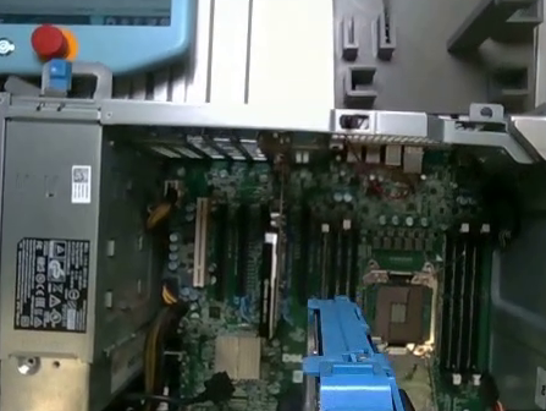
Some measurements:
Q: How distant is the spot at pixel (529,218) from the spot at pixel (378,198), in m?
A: 0.140
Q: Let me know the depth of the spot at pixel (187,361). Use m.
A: 0.482
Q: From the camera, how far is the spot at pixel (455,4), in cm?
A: 48.7
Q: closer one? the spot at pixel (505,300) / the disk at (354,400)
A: disk at (354,400)
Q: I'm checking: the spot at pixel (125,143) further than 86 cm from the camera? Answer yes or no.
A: No.
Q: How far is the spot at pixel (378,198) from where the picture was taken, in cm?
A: 47.3
